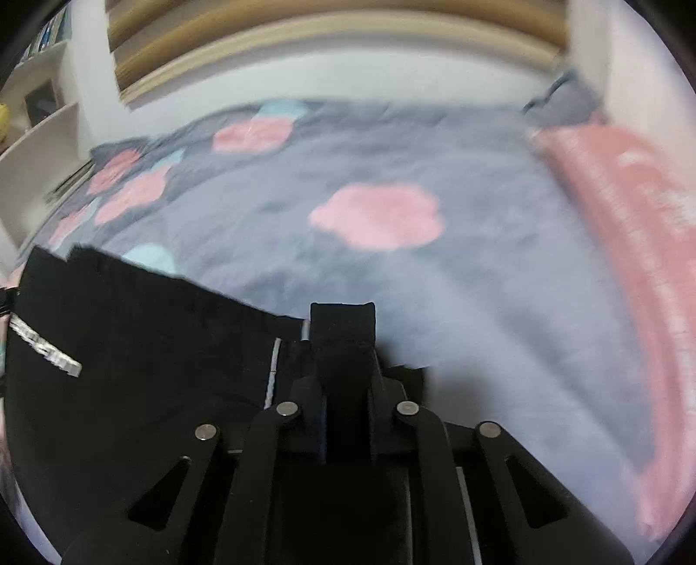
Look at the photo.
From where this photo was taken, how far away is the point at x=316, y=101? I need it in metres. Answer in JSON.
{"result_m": 0.582}

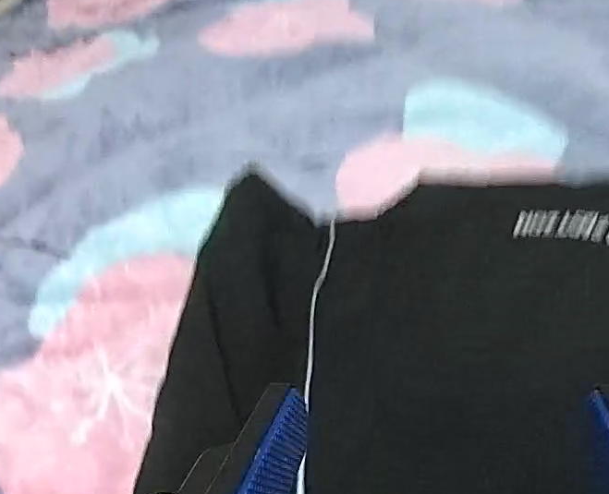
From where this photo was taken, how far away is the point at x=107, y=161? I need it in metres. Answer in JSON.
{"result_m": 0.547}

